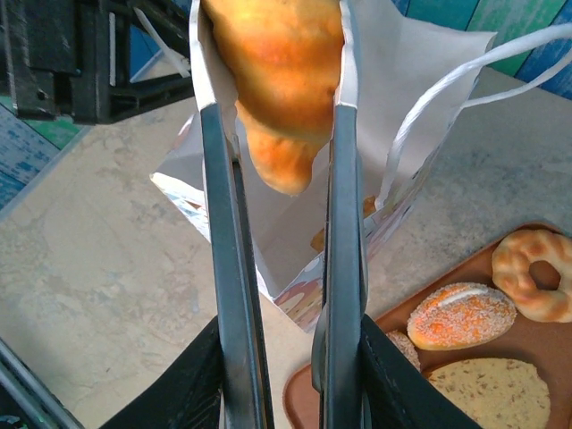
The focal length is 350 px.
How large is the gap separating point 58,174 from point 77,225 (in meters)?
0.099

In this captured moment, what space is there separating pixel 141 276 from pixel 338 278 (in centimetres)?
43.0

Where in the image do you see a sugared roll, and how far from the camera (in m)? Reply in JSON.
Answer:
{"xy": [460, 315], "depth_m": 0.349}

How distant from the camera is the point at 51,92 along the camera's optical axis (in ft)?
0.427

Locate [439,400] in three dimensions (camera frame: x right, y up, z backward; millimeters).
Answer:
(24, -30, -55)

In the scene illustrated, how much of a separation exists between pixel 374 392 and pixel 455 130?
0.495 meters

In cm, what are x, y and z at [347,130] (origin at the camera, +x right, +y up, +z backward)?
(1.9, 2.5, -10.7)

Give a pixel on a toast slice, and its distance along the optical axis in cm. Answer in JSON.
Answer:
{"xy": [487, 393], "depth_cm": 34.5}

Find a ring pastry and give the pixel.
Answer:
[536, 273]

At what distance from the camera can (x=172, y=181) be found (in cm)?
19.7

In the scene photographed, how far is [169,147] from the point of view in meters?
0.530

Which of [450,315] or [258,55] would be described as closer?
[258,55]

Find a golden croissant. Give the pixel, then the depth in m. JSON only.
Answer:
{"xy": [278, 80], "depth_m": 0.142}

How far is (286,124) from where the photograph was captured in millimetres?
152

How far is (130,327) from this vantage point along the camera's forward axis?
1.429 ft

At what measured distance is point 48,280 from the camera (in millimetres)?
471

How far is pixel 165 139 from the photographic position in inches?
21.07

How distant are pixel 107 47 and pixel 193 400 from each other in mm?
138

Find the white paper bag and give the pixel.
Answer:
(295, 232)

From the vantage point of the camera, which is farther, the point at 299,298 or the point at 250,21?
the point at 299,298

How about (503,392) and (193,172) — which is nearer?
(193,172)

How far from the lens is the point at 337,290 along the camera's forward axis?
0.274 ft
